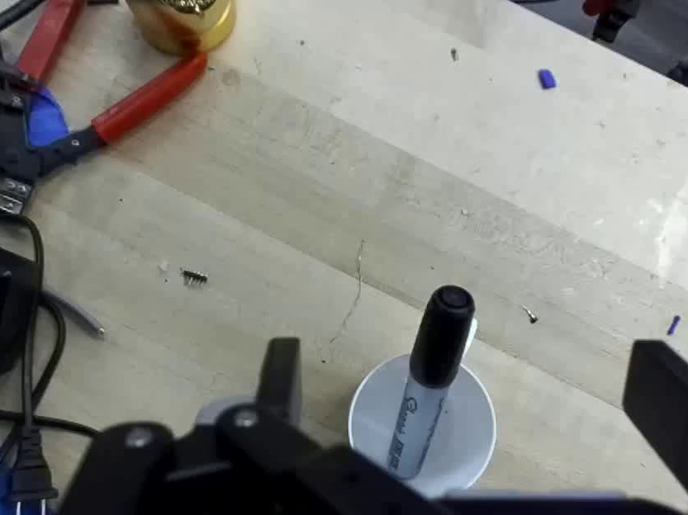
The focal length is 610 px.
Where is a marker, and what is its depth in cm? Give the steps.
Location: (442, 337)
Endpoints: (408, 375), (447, 388)
Size in pixels = sqrt((447 - 408)**2 + (388 - 375)**2) = 41 px
True size ~ 1.9 cm
Depth = focal length * true size / size in pixels = 610 * 1.9 / 41 = 28.3 cm
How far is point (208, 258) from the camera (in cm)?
38.3
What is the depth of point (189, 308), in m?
0.378
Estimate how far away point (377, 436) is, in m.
0.324
